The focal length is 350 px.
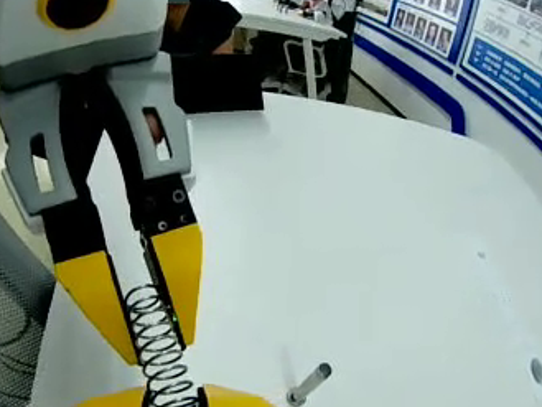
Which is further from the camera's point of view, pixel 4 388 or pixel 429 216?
pixel 429 216

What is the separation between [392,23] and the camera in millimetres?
3257

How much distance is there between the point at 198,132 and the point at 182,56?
0.130 metres

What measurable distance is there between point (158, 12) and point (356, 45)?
447.2cm

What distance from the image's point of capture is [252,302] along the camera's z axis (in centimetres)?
32.7

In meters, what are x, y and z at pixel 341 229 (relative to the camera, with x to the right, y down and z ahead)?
(0.094, 0.033, 0.449)

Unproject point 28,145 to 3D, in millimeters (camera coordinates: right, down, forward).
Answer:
(-96, -25, 114)

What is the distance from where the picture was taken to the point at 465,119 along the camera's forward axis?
2.479 metres

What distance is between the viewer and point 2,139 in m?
1.699

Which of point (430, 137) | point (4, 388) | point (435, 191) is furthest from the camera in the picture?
point (430, 137)

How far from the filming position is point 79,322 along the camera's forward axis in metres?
0.255

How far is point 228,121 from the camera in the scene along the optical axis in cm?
61.7

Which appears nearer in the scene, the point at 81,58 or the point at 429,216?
the point at 81,58

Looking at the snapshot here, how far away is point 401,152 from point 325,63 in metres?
1.894

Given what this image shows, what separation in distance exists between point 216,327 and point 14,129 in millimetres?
238

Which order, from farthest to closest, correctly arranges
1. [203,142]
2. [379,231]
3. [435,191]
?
[435,191] > [203,142] > [379,231]

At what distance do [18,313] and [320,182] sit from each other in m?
0.433

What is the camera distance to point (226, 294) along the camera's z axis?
325 mm

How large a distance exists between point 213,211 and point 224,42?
80.8 cm

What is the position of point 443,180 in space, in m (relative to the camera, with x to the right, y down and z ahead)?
(0.369, -0.052, 0.668)

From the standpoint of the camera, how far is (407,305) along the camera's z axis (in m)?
0.376

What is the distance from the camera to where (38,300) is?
262 millimetres

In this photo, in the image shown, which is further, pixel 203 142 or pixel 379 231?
pixel 203 142
